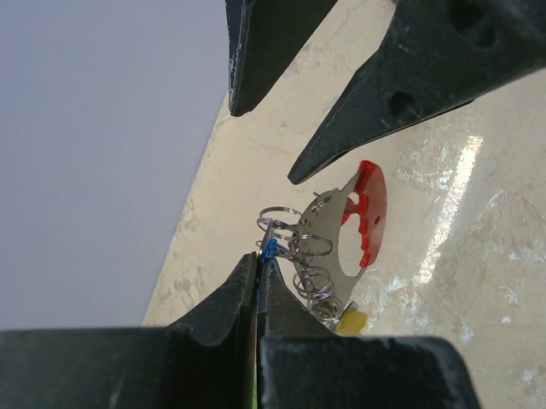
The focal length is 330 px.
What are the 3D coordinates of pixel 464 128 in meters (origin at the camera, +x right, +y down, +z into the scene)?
(0.259, -0.110, 0.459)

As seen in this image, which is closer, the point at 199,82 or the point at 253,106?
the point at 253,106

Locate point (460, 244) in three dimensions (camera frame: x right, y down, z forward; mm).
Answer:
(239, 49, 434)

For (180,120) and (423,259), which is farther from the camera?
(180,120)

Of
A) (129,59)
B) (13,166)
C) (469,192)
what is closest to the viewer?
(469,192)

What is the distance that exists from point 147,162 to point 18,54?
0.245 meters

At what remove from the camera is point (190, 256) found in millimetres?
684

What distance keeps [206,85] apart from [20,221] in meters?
0.407

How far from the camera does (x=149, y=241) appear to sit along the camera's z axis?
2.243ft

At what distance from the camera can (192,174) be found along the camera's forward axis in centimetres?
71.9

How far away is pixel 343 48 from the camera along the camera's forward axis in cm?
58.7

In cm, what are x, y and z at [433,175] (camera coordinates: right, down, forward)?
(22.0, -4.4, 46.7)

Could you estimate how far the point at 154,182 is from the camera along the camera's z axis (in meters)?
0.654

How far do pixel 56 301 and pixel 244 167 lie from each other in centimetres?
40.8

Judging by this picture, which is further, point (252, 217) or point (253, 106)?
point (252, 217)

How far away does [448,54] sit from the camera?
0.060 meters

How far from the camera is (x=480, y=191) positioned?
1.421 ft

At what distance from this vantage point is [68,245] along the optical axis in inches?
22.06

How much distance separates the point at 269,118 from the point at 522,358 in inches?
20.90

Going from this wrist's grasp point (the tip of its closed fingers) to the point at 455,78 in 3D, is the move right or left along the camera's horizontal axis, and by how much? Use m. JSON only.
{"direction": "right", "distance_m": 0.041}

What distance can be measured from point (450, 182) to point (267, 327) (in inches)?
17.83

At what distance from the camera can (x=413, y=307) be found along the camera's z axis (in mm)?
449

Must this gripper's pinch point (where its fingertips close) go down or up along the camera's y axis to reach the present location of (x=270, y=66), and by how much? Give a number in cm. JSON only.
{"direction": "up", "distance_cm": 8.1}

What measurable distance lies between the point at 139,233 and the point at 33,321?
0.222 metres

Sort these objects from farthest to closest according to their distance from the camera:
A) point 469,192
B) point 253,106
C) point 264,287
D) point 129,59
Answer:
point 129,59, point 469,192, point 253,106, point 264,287

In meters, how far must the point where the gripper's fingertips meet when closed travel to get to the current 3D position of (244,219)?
0.484

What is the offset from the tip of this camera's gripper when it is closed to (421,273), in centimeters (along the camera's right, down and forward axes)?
(20.3, 6.7, 30.3)
